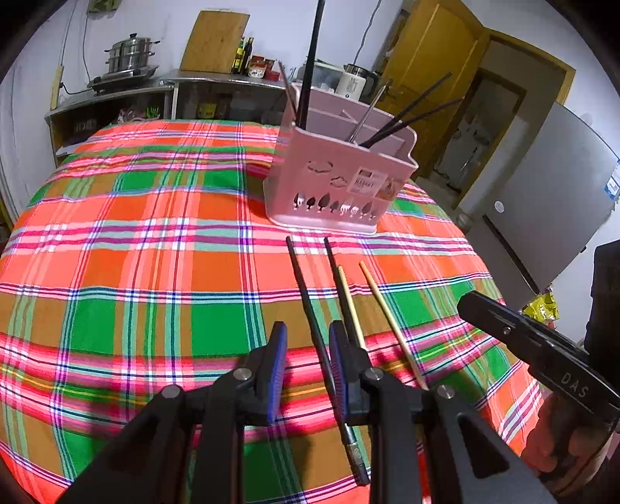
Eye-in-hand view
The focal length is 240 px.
Point <374, 377> and the pink utensil basket at <341, 178> differ in depth, and the closer of them is point <374, 377>.
Comparing point <481, 325> with point <407, 440>, the nearer to the camera is point <407, 440>.
In camera coordinates, the plaid tablecloth at <154, 271> has a depth of 0.17 m.
The nearer to the camera, of point <237, 354> and point <258, 94>, is point <237, 354>.
Between point <125, 275> and point <509, 301>, the one more in the foreground is point <125, 275>.
The plaid tablecloth at <154, 271> and the pink utensil basket at <341, 178> sit about 0.19 m from each other.
